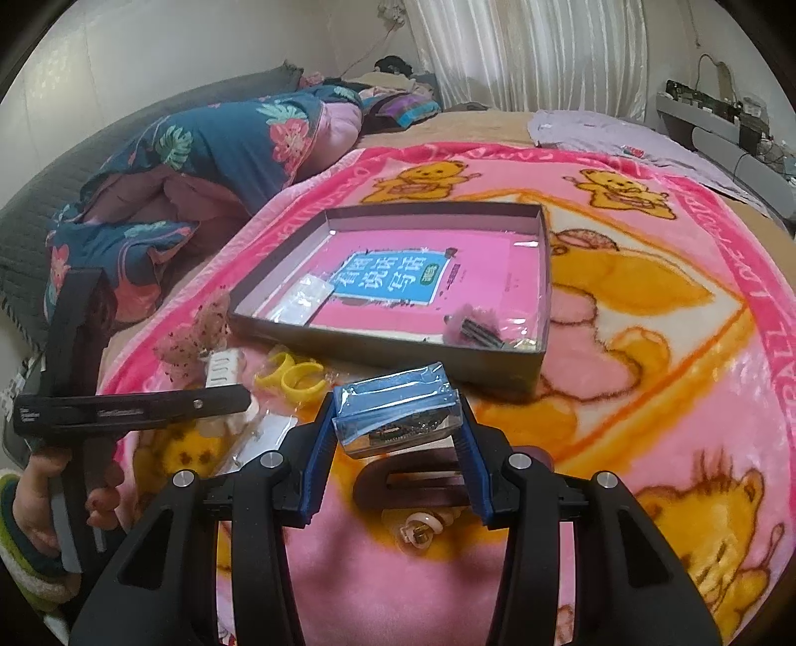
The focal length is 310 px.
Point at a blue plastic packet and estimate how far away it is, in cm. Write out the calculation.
Location: (407, 409)
Endpoints: (334, 426), (458, 396)
Size in the image = √((458 - 334)² + (426 - 396)²) = 128 px
True size ≈ 4.4 cm
Depth = focal length × true size / size in the image = 310 × 4.4 / 128 = 10.7 cm
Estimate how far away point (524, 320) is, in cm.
22.9
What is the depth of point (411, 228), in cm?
38.7
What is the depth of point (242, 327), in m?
0.276
